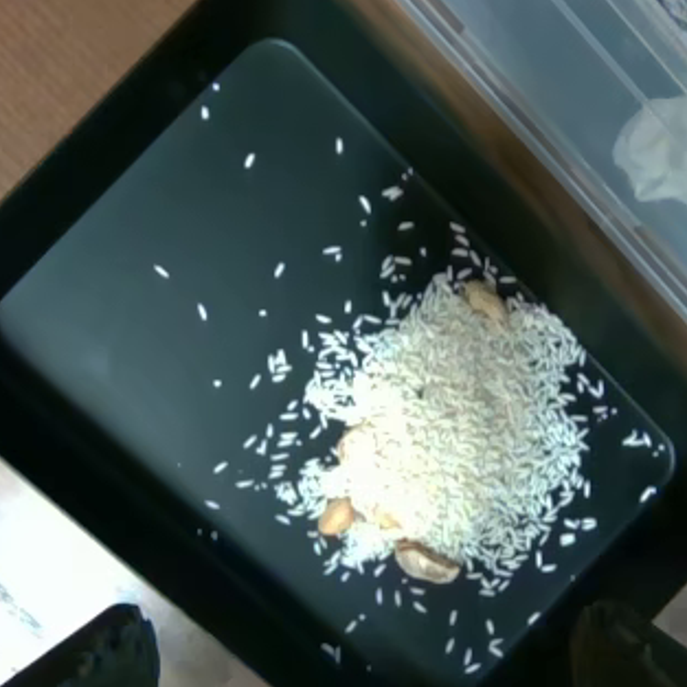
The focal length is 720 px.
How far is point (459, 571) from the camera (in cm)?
30.0
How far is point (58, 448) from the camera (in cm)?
27.0
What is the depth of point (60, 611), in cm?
28.3
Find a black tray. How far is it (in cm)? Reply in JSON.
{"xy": [62, 347], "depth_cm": 27.1}
